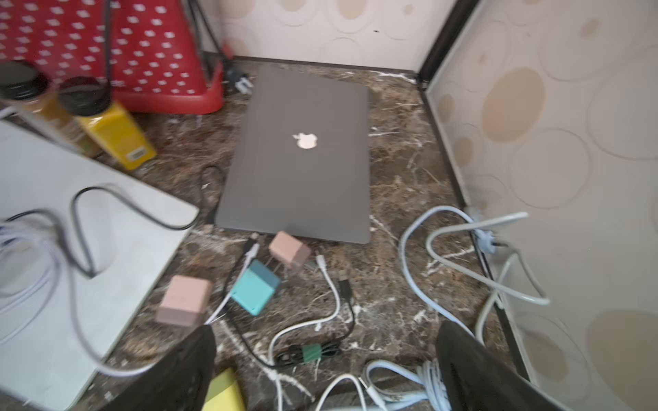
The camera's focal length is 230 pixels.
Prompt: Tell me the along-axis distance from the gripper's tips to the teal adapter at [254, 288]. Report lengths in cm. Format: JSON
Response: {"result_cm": 13.3}

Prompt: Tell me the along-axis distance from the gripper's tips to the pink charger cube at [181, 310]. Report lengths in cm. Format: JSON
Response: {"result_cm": 10.8}

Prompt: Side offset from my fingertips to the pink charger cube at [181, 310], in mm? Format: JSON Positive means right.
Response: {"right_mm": -156}

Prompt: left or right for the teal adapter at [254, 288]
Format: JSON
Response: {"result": "left"}

